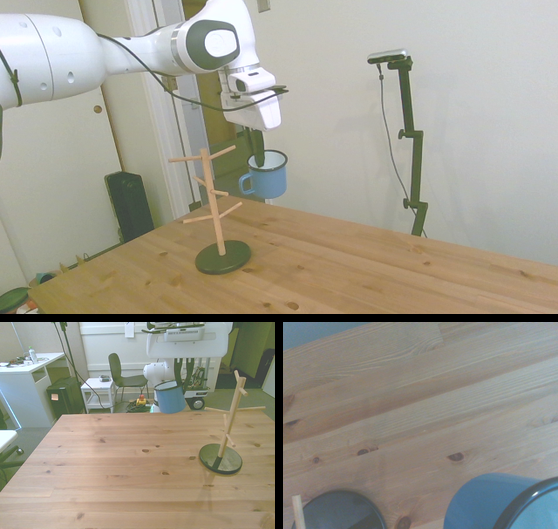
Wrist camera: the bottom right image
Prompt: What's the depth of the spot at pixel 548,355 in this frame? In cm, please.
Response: 45.3 cm

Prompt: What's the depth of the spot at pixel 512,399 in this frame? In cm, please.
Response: 44.5 cm

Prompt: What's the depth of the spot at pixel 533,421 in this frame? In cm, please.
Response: 43.8 cm

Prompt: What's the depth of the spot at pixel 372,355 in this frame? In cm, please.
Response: 46.7 cm

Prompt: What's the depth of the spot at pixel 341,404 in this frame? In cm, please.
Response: 45.7 cm

